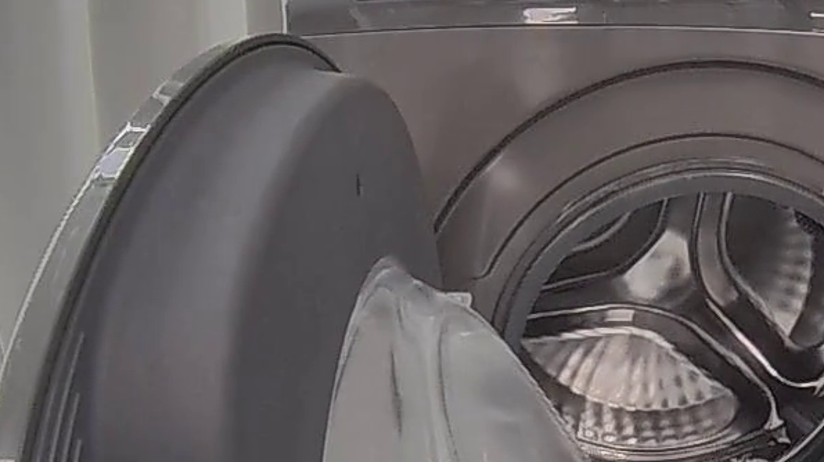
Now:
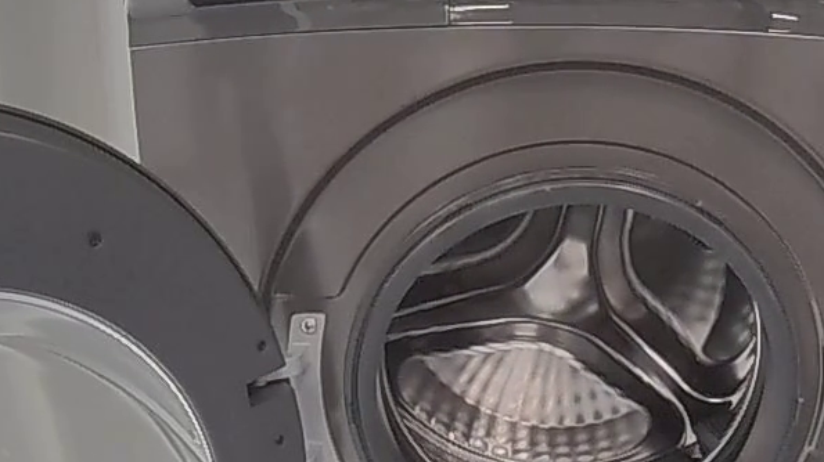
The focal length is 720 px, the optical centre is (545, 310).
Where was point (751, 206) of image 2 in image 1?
out of view
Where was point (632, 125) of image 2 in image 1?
[765, 120]
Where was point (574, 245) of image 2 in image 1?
[672, 236]
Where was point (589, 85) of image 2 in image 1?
[727, 83]
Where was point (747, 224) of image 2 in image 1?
out of view
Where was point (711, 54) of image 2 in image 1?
out of view
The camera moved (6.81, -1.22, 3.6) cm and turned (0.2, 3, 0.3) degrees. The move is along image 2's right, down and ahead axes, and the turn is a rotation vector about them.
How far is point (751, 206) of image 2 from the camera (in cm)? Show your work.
Match in image 1: out of view, so can't triangulate
Depth ≈ 45.3 cm
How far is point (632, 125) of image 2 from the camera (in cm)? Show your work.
Match in image 1: (765, 120)
Lens distortion: too large to triangulate
Depth ≈ 43.3 cm
